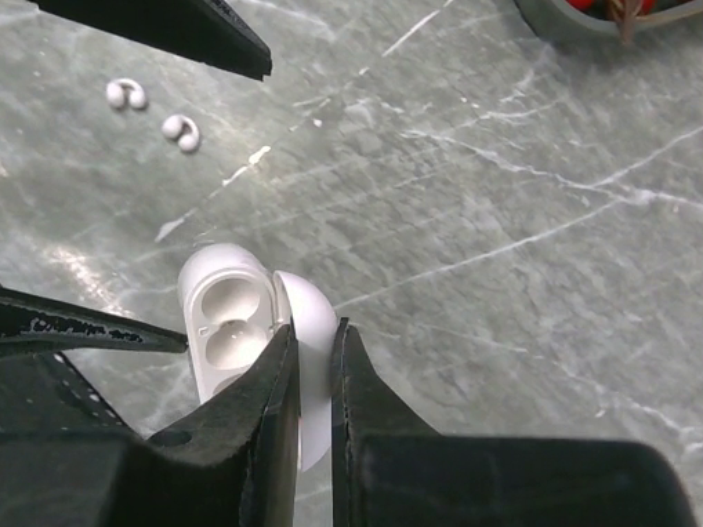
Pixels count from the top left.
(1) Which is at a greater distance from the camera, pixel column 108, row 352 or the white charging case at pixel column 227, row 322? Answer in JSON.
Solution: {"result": "pixel column 108, row 352"}
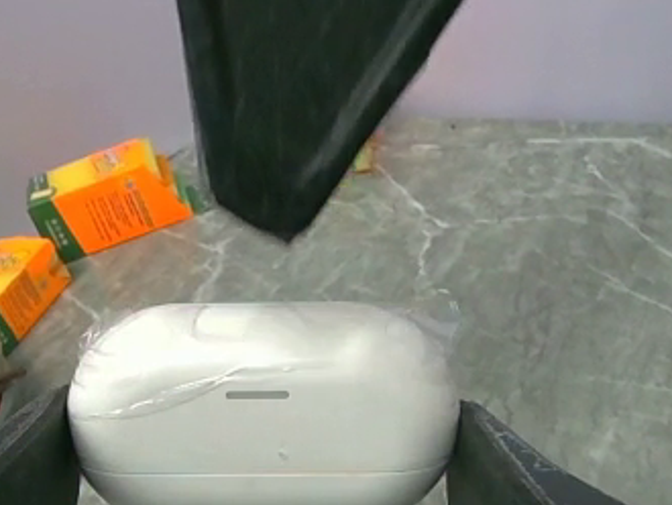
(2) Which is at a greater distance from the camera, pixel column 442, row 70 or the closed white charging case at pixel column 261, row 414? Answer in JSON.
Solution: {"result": "pixel column 442, row 70"}
